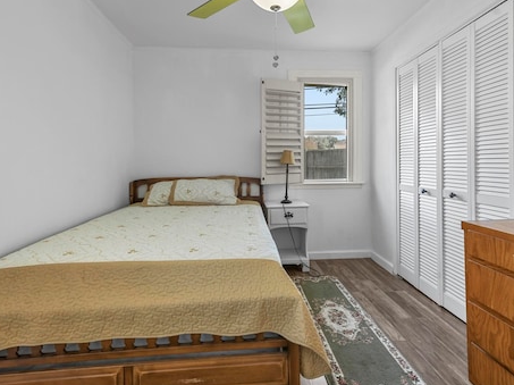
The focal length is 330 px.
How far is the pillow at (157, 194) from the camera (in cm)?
341.4
